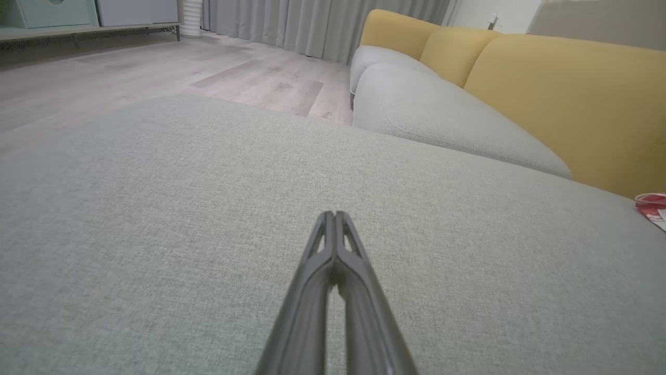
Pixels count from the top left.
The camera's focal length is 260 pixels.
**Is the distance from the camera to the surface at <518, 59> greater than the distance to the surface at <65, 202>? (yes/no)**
yes

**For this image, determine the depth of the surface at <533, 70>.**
approx. 37.9 in

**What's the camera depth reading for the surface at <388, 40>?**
approx. 94.4 in

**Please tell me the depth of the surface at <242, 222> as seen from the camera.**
approx. 7.6 in

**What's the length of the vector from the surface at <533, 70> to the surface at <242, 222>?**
approx. 49.7 in

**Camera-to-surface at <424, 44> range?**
approx. 92.7 in

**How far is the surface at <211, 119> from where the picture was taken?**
approx. 13.0 in

